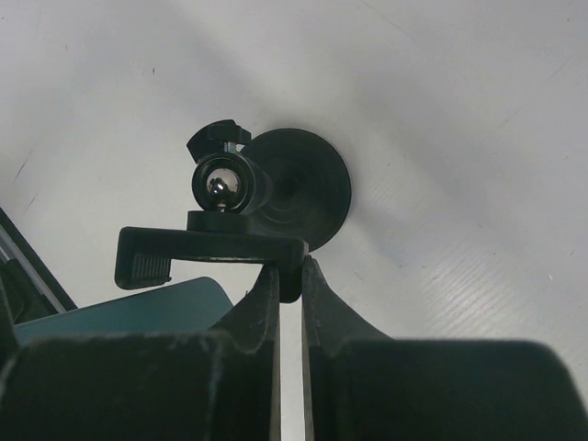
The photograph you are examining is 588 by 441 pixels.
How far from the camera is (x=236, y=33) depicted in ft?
1.145

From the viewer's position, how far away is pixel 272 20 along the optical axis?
1.105 feet

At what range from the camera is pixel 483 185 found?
0.285m

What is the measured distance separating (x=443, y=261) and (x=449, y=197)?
0.053m

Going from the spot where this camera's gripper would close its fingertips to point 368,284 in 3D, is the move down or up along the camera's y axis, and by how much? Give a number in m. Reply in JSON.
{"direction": "down", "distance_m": 0.034}

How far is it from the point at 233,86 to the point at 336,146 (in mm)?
121

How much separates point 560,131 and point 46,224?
540mm

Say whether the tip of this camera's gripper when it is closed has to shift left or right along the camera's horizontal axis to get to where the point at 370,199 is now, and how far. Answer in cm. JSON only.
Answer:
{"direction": "right", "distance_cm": 6.7}

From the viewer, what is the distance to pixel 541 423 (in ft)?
0.096

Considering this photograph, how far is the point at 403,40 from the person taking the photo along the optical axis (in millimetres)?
300

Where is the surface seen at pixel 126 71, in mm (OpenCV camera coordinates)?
(-186, -170, 392)

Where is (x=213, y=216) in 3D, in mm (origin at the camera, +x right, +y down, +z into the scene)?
(-32, -4, 139)

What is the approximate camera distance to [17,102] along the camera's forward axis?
44.8cm

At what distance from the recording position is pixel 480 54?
283mm

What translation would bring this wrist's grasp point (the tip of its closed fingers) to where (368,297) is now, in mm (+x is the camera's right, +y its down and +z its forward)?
(66, 46, 166)

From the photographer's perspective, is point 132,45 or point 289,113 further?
point 132,45

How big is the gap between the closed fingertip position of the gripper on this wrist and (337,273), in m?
0.181

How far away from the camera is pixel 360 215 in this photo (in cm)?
31.6

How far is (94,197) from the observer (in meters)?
0.412

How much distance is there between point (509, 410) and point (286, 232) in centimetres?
29.3

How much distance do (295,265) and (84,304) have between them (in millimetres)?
389

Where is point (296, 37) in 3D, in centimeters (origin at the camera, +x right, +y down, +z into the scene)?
(0.1, -17.4, 33.0)

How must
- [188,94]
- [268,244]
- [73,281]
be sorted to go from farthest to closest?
1. [73,281]
2. [188,94]
3. [268,244]

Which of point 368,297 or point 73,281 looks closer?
point 368,297

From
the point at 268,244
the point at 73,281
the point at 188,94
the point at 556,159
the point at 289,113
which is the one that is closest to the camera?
the point at 268,244

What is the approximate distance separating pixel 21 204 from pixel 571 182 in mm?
585

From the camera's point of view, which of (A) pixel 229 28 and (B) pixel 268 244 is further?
(A) pixel 229 28
